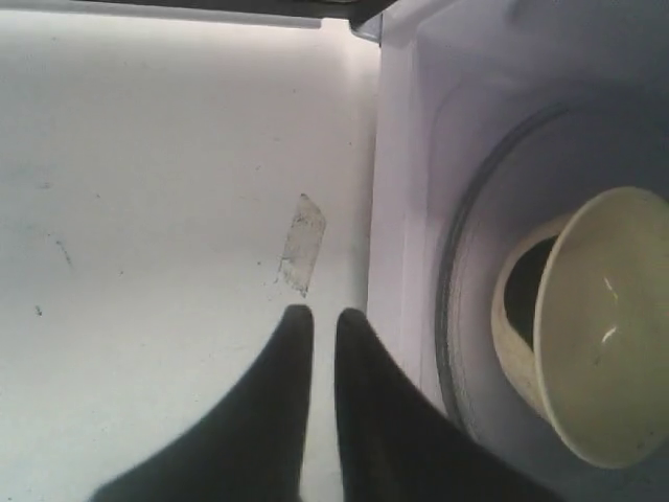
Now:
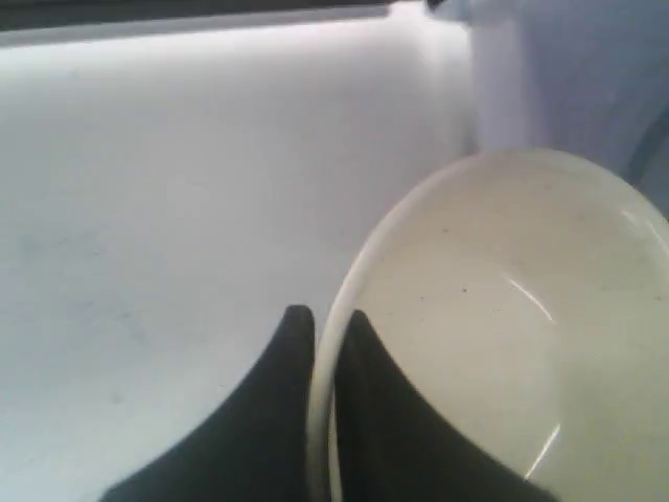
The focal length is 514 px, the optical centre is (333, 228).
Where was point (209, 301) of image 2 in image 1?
[138, 242]
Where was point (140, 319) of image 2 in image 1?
[75, 249]
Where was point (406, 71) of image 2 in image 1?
[326, 76]
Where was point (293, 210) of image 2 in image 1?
[219, 176]
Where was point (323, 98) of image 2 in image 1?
[254, 88]
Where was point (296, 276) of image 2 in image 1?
[216, 231]
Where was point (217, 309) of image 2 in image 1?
[145, 249]
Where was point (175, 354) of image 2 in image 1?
[103, 282]
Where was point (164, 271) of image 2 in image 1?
[101, 212]
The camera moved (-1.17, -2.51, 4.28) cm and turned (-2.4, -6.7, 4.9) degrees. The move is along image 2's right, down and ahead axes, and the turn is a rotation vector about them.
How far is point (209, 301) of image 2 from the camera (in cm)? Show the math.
Match in image 1: (138, 242)
Lens distortion: small
Without the rotation = (138, 242) rotated by (2.4, 6.7, -4.9) degrees = (205, 234)
Shift in y = 234 - 301 = -67 px
Pixels from centre = 234 - 228 = 6 px
Depth = (focal length × move down - pixels from centre × move ahead) / shift = (514 × (-2.51) - 6 × 4.28) / (-67) = (-1290.14 - 25.68) / (-67) = -1315.82 / (-67) = 19.6 cm
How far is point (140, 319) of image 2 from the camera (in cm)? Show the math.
Match in image 1: (75, 249)
Lens distortion: small
Without the rotation = (75, 249) rotated by (2.4, 6.7, -4.9) degrees = (148, 245)
Shift in y = 245 - 319 = -74 px
Pixels from centre = 245 - 228 = 17 px
Depth = (focal length × move down - pixels from centre × move ahead) / shift = (514 × (-2.51) - 17 × 4.28) / (-74) = (-1290.14 - 72.76) / (-74) = -1362.9 / (-74) = 18.4 cm
